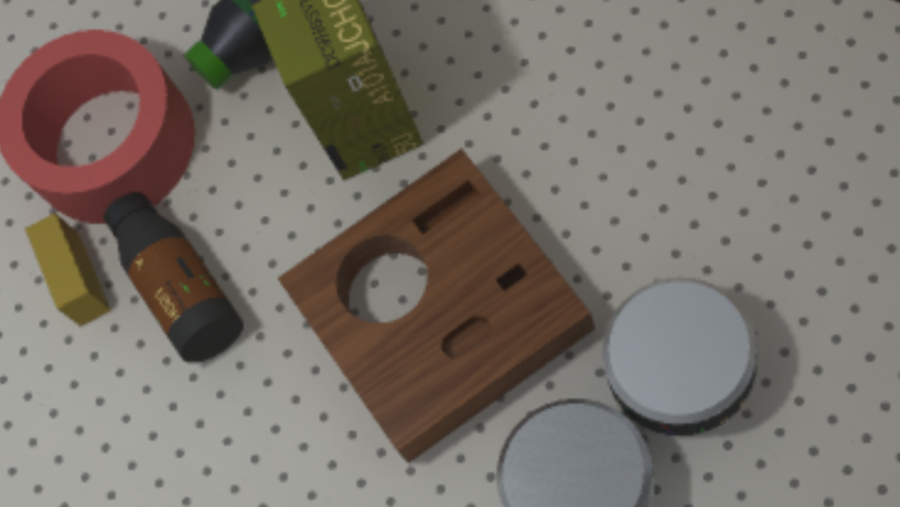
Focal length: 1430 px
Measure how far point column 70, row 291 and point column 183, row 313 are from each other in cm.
7.8
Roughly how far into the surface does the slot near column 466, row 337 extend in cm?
0.9
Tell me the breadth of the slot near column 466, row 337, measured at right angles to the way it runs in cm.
1.7
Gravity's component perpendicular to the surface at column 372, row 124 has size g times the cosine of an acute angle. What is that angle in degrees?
90
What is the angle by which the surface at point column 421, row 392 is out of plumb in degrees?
90
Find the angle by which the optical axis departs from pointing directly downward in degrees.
25
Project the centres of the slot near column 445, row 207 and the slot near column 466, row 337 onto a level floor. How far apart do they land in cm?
8.2
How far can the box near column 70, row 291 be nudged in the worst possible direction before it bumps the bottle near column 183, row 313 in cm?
2.2
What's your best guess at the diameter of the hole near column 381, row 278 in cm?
5.4
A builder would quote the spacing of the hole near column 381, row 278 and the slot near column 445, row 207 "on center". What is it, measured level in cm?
5.7
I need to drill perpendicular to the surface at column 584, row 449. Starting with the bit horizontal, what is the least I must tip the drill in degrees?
90
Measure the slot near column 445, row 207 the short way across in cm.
1.2
